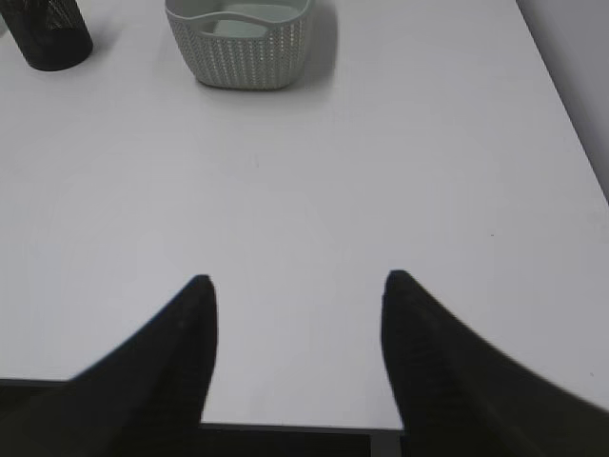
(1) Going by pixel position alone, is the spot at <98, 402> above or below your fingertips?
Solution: Below.
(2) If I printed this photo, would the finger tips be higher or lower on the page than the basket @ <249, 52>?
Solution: Lower.
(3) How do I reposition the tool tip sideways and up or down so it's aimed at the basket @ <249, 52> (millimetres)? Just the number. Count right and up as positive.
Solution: [-45, 23]
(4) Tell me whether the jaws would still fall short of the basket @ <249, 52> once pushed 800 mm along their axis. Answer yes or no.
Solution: No.
